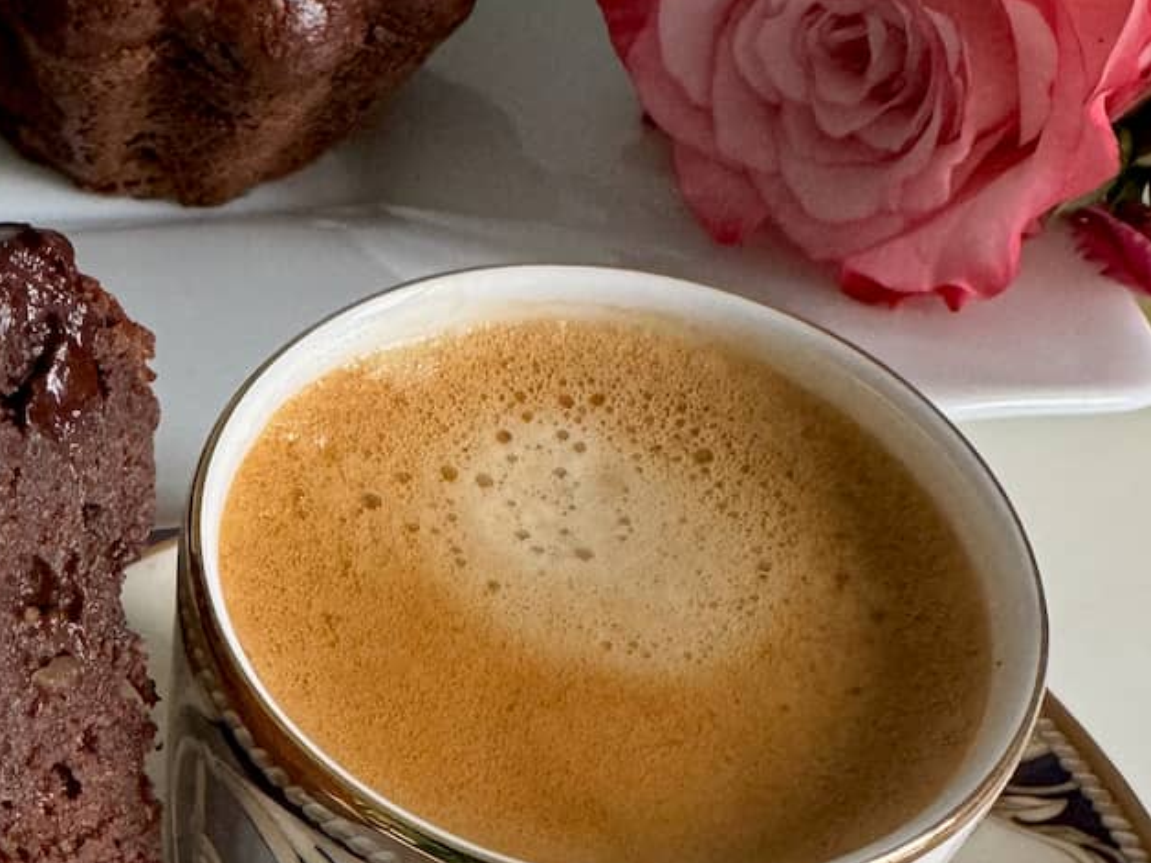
If you stretched a string from the spot at column 13, row 808 straight to the spot at column 823, row 700, how long would it be? In cm, please. Roughly is fine. Tell me briefly.
Around 5cm.
What's the distance between the coffee crema at column 607, row 603 and the spot at column 303, row 764? In cm, please. Roughly is fine. Tell me briefly.
roughly 3cm
What depth does the camera see the coffee crema at? In cm, please. Roughly is fine. Tell me briefly.
Estimated at 22cm.
Give the depth of the spot at column 303, row 764 relative to the camera. In cm, please. Roughly is fine. Tell me briefly.
Around 21cm.
How far off is the spot at column 13, row 808 from whoever took this picture? In cm, please. Roughly is fine. Tell me briefly.
Depth: 21cm.
From the camera, how far is the spot at column 358, row 495? In cm, please. Roughly is fine. Answer in a sentence.
I'd estimate 22cm.
